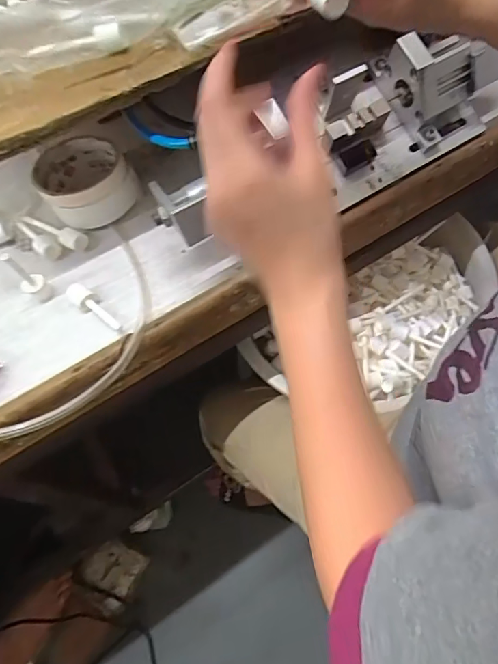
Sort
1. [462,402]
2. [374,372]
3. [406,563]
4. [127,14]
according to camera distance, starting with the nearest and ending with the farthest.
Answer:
1. [406,563]
2. [462,402]
3. [127,14]
4. [374,372]

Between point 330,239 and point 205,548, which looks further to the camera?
point 205,548

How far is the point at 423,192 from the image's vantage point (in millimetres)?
495

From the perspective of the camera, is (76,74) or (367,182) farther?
(367,182)

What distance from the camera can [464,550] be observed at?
179mm

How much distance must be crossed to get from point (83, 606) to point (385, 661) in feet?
3.076

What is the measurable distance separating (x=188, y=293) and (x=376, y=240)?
21.2 centimetres

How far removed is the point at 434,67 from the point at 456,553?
16.51 inches

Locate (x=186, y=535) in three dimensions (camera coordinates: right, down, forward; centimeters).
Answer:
(-11.9, 40.9, 105.6)

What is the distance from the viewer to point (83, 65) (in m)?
0.407

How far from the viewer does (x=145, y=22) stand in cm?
40.4

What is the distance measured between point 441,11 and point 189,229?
24.5 cm

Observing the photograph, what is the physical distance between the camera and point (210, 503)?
106.3 centimetres

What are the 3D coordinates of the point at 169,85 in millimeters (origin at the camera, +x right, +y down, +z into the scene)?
(-64, -207, 404)

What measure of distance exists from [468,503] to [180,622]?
3.000 ft

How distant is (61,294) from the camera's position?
493mm

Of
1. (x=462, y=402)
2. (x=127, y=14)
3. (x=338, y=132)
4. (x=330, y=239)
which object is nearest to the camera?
(x=462, y=402)

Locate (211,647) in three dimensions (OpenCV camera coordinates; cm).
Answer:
(-6.0, 57.0, 95.2)

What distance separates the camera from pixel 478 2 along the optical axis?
303 millimetres

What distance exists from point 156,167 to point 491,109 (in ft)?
1.284

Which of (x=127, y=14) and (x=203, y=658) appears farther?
(x=203, y=658)

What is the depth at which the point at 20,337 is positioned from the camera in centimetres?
47.8

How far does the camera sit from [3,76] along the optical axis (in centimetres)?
40.6
